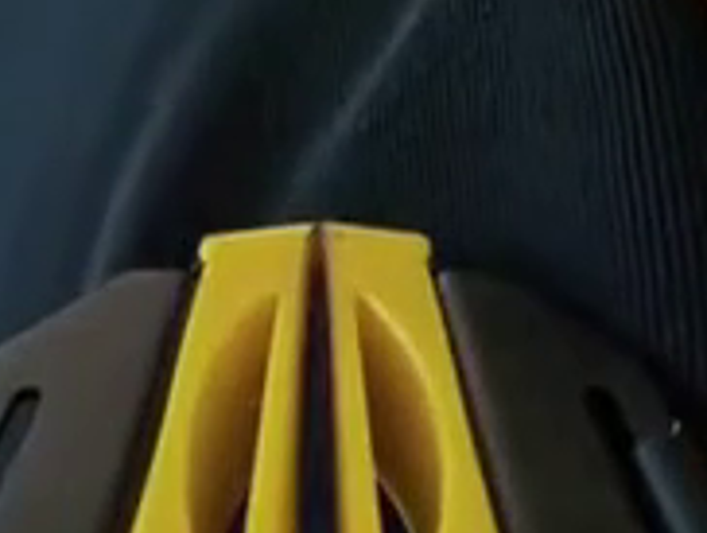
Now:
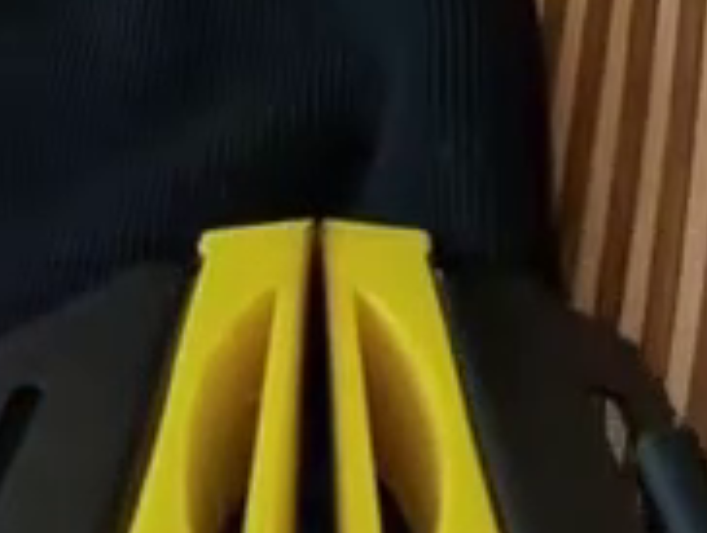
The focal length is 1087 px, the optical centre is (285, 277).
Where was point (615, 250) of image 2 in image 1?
out of view
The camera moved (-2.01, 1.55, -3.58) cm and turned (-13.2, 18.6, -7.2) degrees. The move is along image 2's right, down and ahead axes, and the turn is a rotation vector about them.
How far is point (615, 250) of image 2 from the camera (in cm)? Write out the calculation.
Same point in image 1: out of view, so can't triangulate
Depth by eye ≈ 17.4 cm
